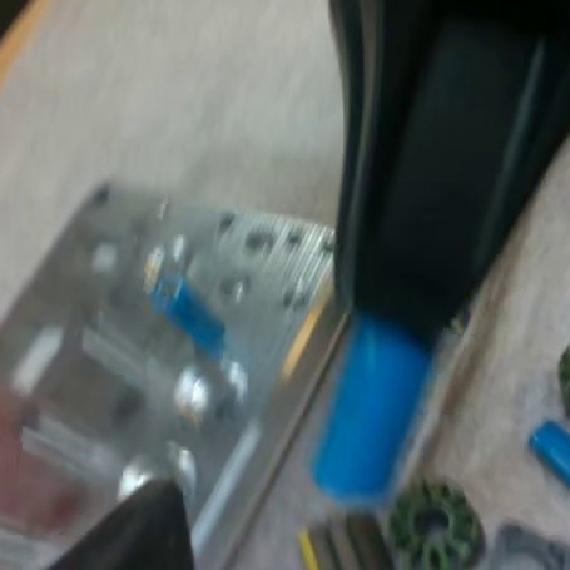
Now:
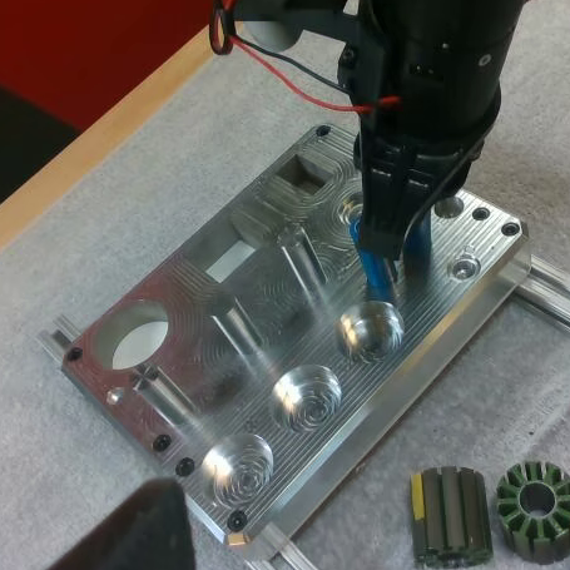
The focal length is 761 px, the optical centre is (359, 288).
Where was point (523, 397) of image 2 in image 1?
hidden
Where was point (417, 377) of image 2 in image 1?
[276, 429]
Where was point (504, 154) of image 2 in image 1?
[308, 164]
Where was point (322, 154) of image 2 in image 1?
[109, 215]
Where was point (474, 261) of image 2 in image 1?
[302, 288]
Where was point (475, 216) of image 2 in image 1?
[290, 241]
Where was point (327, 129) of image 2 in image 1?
[106, 190]
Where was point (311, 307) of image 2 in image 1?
[137, 390]
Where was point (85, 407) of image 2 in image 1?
out of view
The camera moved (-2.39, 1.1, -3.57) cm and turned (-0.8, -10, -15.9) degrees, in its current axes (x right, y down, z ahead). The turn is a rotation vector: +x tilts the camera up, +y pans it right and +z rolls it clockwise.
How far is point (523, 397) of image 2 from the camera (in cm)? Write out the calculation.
In image 1: hidden, so can't triangulate
Depth by eye ≈ 42.9 cm
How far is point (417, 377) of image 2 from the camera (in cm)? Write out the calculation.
In image 1: (276, 429)
Lens distortion: small
With the camera's turn undone = (276, 429) rotated by (0.8, 10, 15.9) degrees = (374, 407)
Parallax in x = 374 − 417 = -43 px
Pixels from centre = 374 − 359 = 15 px
Depth = (focal length × move right − pixels from centre × move ahead) / parallax = (761 × (-2.39) − 15 × (-3.57)) / (-43) = (-1818.79 − (-53.55)) / (-43) = -1765.24 / (-43) = 41.1 cm
